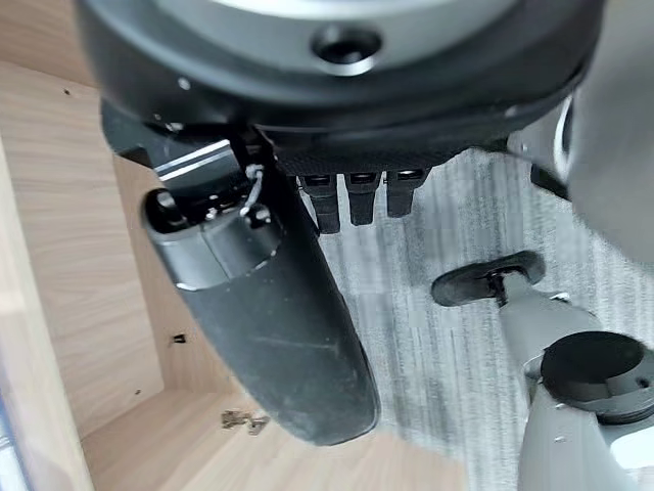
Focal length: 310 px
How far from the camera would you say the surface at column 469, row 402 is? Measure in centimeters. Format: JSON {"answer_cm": 61.4}
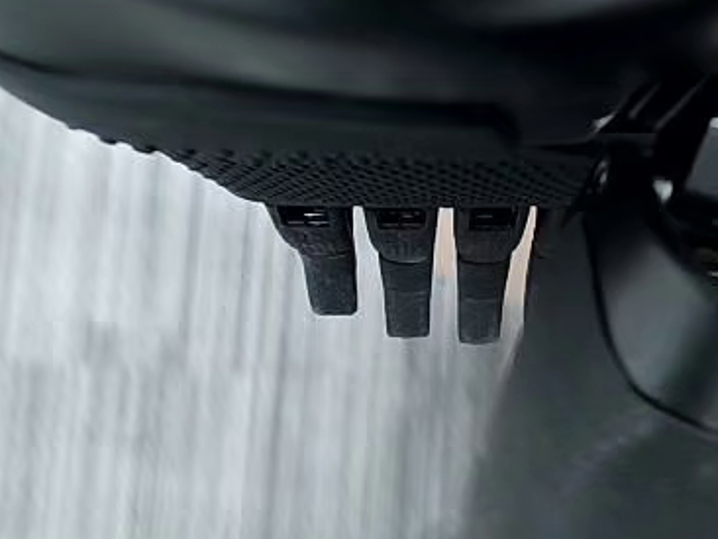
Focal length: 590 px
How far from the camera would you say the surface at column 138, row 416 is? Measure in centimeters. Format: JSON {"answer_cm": 59.0}
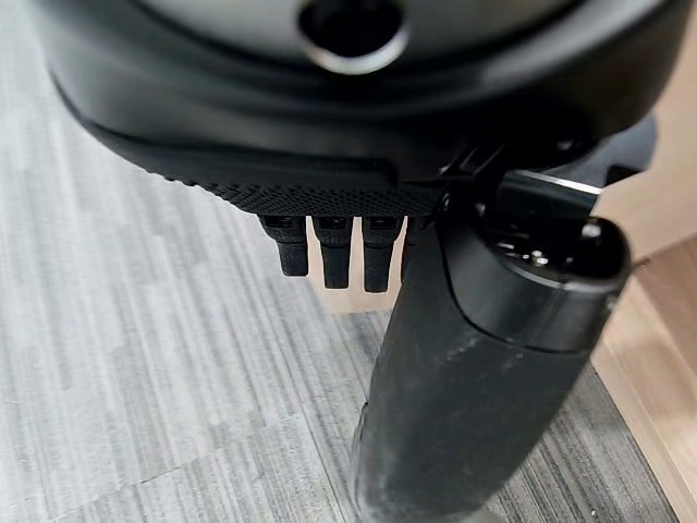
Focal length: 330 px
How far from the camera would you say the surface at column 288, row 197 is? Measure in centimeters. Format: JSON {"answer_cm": 7.4}
